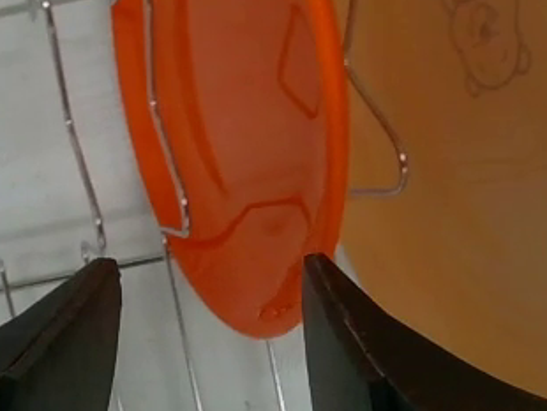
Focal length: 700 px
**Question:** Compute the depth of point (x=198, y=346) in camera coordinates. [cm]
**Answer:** ~28.8 centimetres.

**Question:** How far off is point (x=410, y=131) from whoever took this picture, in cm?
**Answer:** ~20.0 centimetres.

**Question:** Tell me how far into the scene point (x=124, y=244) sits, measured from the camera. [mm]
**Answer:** ~282 millimetres.

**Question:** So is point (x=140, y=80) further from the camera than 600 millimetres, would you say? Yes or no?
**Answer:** No.

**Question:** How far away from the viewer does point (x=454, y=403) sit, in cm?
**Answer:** ~7.3 centimetres.

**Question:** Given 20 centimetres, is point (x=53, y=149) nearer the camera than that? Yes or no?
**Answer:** No.

